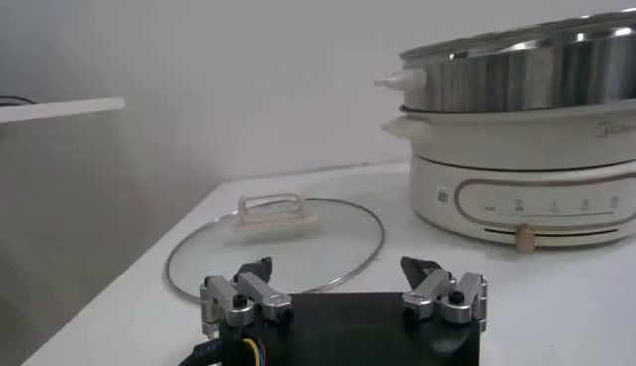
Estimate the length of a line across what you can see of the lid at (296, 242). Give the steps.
Actual size: about 29.2 cm
Endpoints: (171, 253), (384, 236)
Size in pixels = sqrt((384 - 171)^2 + (253 - 236)^2) = 214 px
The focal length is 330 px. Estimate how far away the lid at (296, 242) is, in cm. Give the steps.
Depth = focal length * actual size / size in pixels = 330 * 29.2 / 214 = 45.0 cm
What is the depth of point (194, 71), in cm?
73.1
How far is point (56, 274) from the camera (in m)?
0.922
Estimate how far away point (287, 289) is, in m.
0.338
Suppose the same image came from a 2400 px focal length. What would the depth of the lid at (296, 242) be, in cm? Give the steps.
Depth = focal length * actual size / size in pixels = 2400 * 29.2 / 214 = 327.5 cm
